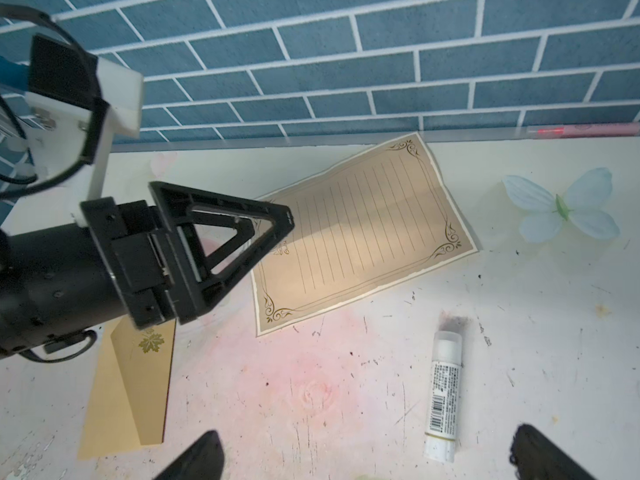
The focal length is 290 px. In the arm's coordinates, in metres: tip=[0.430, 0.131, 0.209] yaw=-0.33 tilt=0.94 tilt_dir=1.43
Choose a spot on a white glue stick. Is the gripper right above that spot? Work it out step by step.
White glue stick: at (443, 394)
Spot straight below the gripper: (413, 432)
Offset right in the image: about 0.029 m
Offset up in the image: about 0.027 m
Image right, in the arm's axes = (cos(yaw), sin(yaw)) = (cos(-0.33), sin(-0.33)) = (0.946, -0.324)
Image up, in the arm's axes = (-sin(yaw), cos(yaw)) = (0.324, 0.946)
Move = offset right * image right + offset up * image up = 0.029 * (0.946, -0.324) + 0.027 * (0.324, 0.946) = (0.036, 0.016) m
Target = tip + move = (0.430, 0.131) + (0.036, 0.016) = (0.466, 0.147) m
Distance to move = sqrt(0.036^2 + 0.016^2) = 0.039 m
Lined up (within 0.02 m)? 0.039 >= 0.02, so no
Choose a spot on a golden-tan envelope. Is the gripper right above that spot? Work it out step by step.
Golden-tan envelope: at (128, 390)
Spot straight below the gripper: (413, 432)
Offset right in the image: about -0.330 m
Offset up in the image: about 0.041 m
Image right, in the arm's axes = (cos(yaw), sin(yaw)) = (cos(-0.33), sin(-0.33)) = (0.946, -0.324)
Image up, in the arm's axes = (-sin(yaw), cos(yaw)) = (0.324, 0.946)
Move = offset right * image right + offset up * image up = -0.330 * (0.946, -0.324) + 0.041 * (0.324, 0.946) = (-0.299, 0.146) m
Target = tip + move = (0.430, 0.131) + (-0.299, 0.146) = (0.131, 0.277) m
Distance to move = sqrt((-0.299)^2 + 0.146^2) = 0.333 m
Lined up (within 0.02 m)? 0.333 >= 0.02, so no
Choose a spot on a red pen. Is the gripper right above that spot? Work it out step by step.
Red pen: at (582, 130)
Spot straight below the gripper: (413, 432)
Offset right in the image: about 0.217 m
Offset up in the image: about 0.294 m
Image right, in the arm's axes = (cos(yaw), sin(yaw)) = (cos(-0.33), sin(-0.33)) = (0.946, -0.324)
Image up, in the arm's axes = (-sin(yaw), cos(yaw)) = (0.324, 0.946)
Move = offset right * image right + offset up * image up = 0.217 * (0.946, -0.324) + 0.294 * (0.324, 0.946) = (0.301, 0.208) m
Target = tip + move = (0.430, 0.131) + (0.301, 0.208) = (0.731, 0.339) m
Distance to move = sqrt(0.301^2 + 0.208^2) = 0.366 m
Lined up (within 0.02 m)? 0.366 >= 0.02, so no
